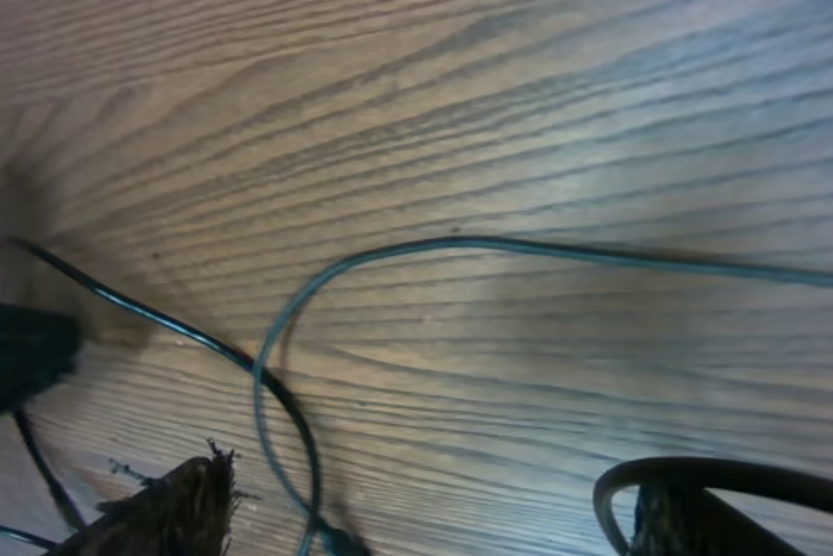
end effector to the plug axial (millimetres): 100
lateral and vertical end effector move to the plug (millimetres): left by 41, down by 135
